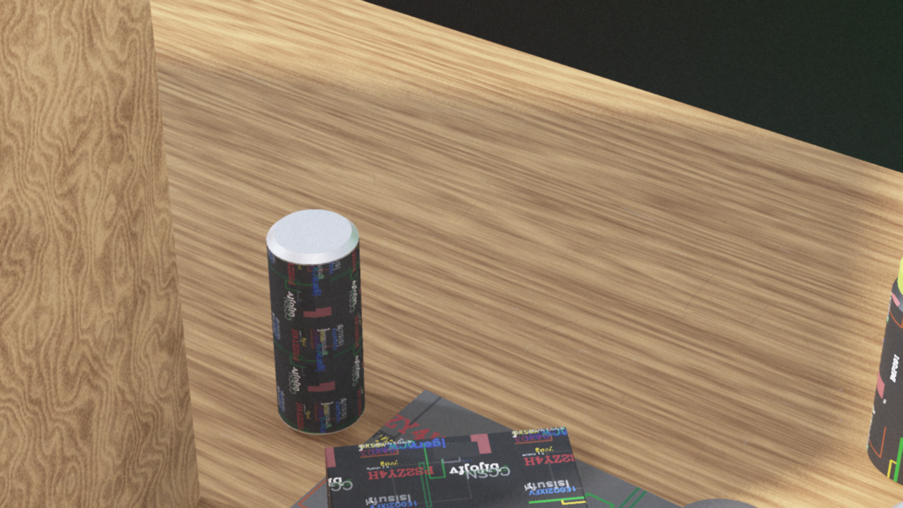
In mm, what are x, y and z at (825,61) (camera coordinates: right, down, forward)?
(564, -292, 2965)

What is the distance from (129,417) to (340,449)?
0.122m

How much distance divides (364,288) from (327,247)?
19.6 centimetres

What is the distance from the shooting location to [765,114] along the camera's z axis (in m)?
2.839

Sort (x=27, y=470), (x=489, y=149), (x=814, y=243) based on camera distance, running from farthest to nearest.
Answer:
(x=489, y=149)
(x=814, y=243)
(x=27, y=470)

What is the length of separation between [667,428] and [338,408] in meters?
0.199

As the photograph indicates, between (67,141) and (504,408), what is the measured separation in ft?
1.357

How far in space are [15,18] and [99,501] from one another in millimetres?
277

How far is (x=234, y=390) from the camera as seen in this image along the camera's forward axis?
1217 millimetres

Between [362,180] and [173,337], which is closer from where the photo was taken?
[173,337]

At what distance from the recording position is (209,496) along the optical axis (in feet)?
3.733

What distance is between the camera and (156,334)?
3.355ft

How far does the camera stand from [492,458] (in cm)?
105.1

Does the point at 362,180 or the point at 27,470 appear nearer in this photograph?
the point at 27,470

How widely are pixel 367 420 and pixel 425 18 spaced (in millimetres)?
1941

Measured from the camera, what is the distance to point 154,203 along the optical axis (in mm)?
992

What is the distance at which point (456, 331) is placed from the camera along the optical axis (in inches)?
49.79

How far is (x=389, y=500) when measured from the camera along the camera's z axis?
1.025 m

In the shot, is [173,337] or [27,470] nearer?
[27,470]

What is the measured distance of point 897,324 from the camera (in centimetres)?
108.9

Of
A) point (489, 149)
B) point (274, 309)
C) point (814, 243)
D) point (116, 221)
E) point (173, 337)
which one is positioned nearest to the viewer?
point (116, 221)

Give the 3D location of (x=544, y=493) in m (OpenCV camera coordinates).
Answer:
(0.049, 0.126, 1.029)

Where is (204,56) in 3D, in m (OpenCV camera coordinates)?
(-0.196, -0.157, 1.557)
